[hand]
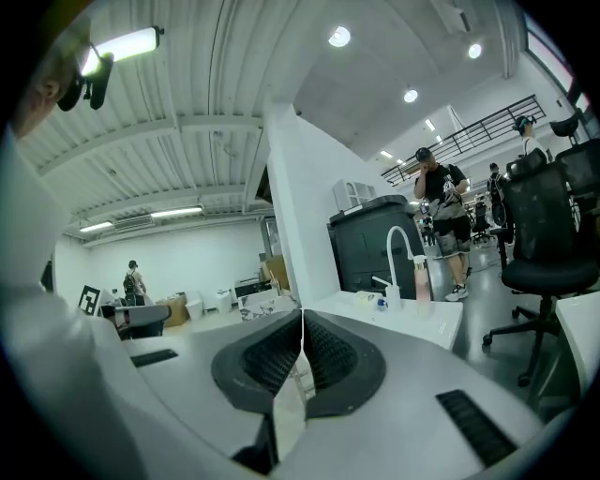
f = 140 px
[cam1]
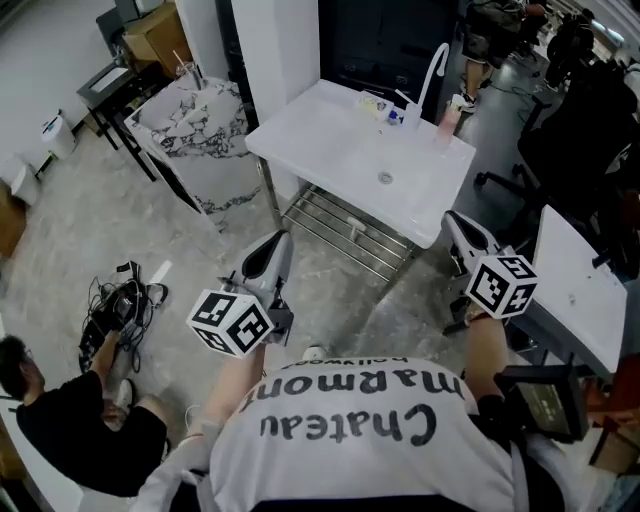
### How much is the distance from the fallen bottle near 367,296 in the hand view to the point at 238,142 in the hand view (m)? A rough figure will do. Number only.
2.5

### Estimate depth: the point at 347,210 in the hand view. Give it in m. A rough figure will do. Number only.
0.9

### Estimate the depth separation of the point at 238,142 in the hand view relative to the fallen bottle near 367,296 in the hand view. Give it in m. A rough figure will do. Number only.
1.1

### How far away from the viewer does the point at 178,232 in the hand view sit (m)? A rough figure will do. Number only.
3.3

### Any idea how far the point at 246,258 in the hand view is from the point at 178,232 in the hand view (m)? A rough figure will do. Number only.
2.2

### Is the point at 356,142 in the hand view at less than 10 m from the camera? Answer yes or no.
yes

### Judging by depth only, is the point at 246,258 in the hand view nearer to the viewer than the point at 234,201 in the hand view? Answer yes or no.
no

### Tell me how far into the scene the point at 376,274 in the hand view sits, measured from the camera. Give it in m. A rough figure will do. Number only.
0.8

